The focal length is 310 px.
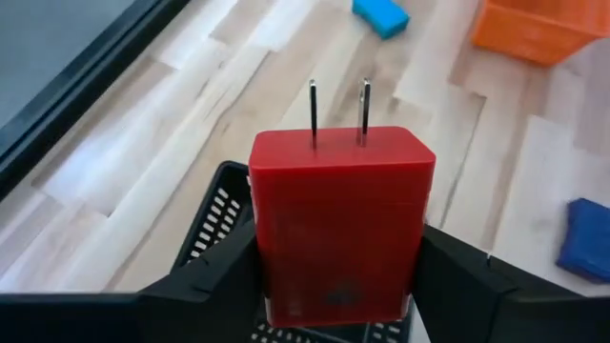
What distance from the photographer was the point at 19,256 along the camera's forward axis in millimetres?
258

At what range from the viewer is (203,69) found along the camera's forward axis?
33.6 cm

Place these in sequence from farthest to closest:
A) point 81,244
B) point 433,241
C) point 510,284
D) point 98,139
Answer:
point 98,139 > point 81,244 > point 433,241 > point 510,284

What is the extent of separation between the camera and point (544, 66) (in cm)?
33.2

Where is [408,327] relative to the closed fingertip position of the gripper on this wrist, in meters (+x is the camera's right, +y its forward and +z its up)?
(0.052, 0.079, -0.075)

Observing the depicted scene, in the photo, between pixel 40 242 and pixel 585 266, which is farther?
pixel 40 242

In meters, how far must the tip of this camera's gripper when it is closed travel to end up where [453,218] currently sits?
0.197

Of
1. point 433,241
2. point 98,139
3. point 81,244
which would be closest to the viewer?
point 433,241

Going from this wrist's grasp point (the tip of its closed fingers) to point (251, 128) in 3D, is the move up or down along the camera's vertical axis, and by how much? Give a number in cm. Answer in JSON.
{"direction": "up", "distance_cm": 6.5}

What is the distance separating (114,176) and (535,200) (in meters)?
0.384

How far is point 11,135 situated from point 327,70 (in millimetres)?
314

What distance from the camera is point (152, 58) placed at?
1.123 ft

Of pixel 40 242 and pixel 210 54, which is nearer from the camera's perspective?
pixel 40 242

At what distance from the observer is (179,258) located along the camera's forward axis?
20.3 centimetres

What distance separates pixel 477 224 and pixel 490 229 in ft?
0.035

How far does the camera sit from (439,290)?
79mm

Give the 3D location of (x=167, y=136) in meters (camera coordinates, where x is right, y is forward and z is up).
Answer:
(-0.138, 0.303, 0.037)

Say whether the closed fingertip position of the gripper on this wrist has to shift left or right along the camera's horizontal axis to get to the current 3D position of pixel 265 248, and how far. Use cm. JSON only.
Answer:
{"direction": "left", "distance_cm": 2.1}

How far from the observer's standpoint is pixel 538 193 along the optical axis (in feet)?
0.902

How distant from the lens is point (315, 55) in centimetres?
34.3

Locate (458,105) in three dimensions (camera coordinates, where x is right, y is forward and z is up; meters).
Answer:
(0.155, 0.314, 0.071)

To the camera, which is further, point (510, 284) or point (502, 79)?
point (502, 79)

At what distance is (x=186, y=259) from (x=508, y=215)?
0.870 ft

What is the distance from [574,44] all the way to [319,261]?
363 millimetres

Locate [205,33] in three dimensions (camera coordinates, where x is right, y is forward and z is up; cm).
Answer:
(-11.9, 35.7, 16.4)

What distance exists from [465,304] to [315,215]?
0.130ft

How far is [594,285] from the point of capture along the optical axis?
0.798ft
